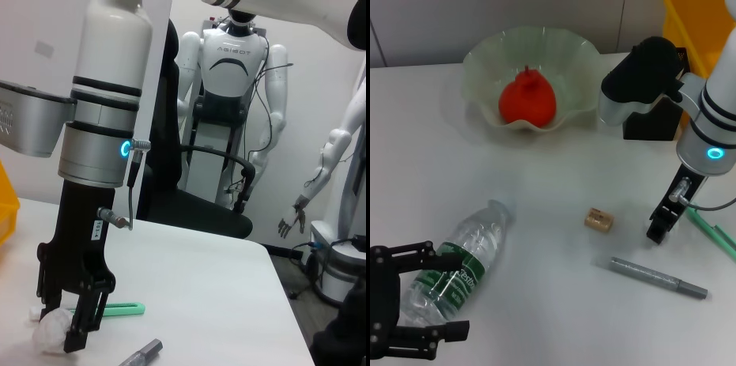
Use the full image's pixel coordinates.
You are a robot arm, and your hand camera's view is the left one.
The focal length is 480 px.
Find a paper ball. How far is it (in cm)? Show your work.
Location: (52, 334)
Opposite edges: (47, 352), (56, 308)
Apparent size = sqrt((56 - 47)^2 + (352 - 308)^2) = 45 px
True size ≈ 3.8 cm
Depth = focal length * true size / apparent size = 480 * 3.8 / 45 = 40.5 cm
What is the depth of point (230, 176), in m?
2.689
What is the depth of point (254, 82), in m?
2.391
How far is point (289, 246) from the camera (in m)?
2.937
